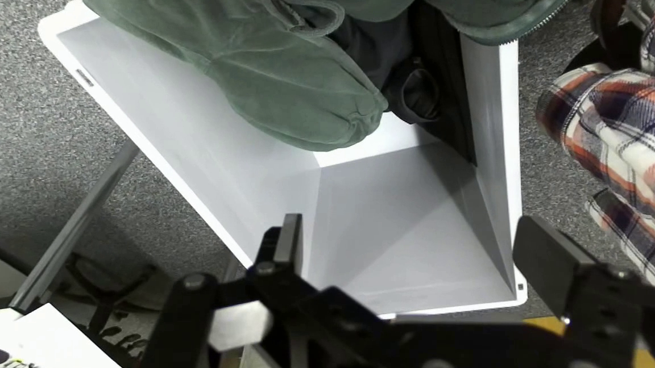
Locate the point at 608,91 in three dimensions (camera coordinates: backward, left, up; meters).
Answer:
(-0.348, -0.254, 0.084)

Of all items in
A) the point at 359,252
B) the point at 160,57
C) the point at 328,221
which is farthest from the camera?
the point at 328,221

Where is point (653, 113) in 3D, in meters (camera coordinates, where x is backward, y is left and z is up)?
(-0.297, -0.250, 0.055)

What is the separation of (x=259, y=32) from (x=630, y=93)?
33.2 cm

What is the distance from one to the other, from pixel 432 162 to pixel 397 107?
285 mm

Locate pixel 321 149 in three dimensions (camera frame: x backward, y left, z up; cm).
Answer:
(-68.3, 1.0, 6.1)

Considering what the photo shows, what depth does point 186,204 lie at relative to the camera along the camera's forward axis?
1622 mm

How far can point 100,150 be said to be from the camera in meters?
1.446

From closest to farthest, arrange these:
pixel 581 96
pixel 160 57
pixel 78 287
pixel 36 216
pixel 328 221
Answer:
pixel 581 96 → pixel 160 57 → pixel 328 221 → pixel 36 216 → pixel 78 287

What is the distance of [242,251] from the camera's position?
1.856 ft

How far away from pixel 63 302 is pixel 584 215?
8.206 feet

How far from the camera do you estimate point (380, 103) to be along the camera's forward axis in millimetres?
643

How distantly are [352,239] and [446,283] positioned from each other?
0.700 ft

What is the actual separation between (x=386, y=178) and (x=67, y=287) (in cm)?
201.5

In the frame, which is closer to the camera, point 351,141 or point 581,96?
point 581,96

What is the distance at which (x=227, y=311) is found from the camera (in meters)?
0.105

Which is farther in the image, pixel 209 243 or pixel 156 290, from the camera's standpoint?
pixel 156 290

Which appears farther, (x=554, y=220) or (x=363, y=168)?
(x=554, y=220)

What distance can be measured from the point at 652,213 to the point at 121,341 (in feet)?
7.475

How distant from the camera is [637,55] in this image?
465mm

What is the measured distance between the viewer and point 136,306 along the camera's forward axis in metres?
2.120

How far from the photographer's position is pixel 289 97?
0.546m

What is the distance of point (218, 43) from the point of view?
0.374 m
